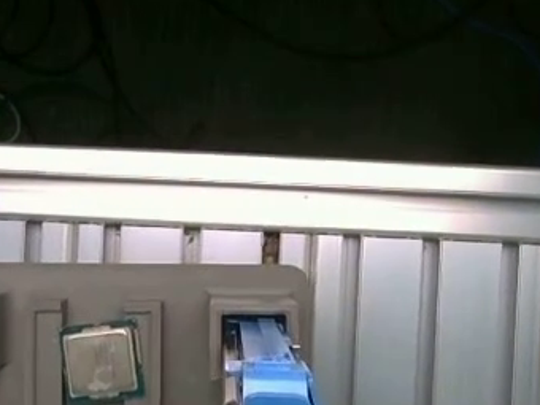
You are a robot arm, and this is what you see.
If the chip at column 104, row 362 were pushed sideways toward the image's middle, would it go left or right? -> Right.
Would turning the camera left reduce the error in centring the chip at column 104, row 362? -> Yes.
